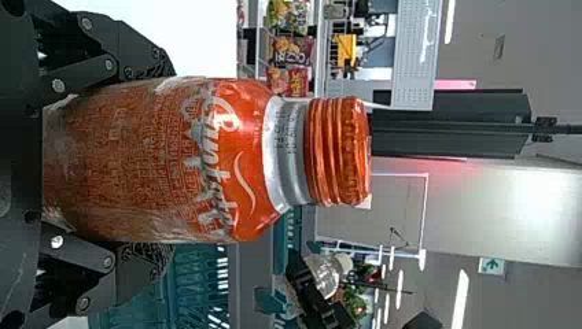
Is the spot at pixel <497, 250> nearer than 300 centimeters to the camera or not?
Yep
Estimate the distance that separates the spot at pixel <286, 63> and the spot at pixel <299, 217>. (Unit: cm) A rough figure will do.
Roughly 110 centimeters in a straight line.
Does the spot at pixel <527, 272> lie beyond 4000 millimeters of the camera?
Nope
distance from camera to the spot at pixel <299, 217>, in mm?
Estimated at 584 millimeters.
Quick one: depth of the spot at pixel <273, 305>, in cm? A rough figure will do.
About 29 centimeters from the camera.
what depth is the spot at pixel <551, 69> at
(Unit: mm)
The spot at pixel <551, 69> sits about 2583 millimeters away.
